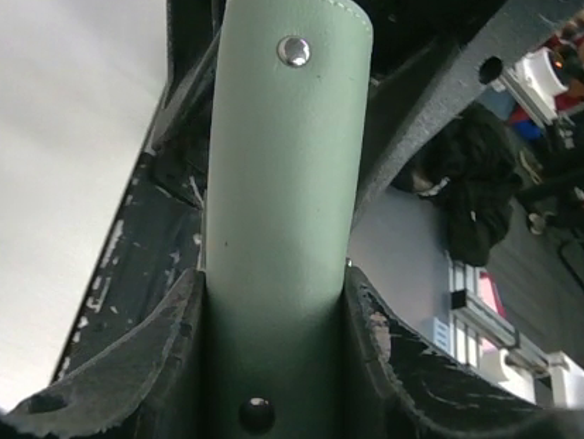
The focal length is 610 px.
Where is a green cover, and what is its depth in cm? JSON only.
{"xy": [287, 133], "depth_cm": 12.1}
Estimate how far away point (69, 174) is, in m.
0.498
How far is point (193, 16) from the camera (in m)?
0.204
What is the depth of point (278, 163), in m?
0.120
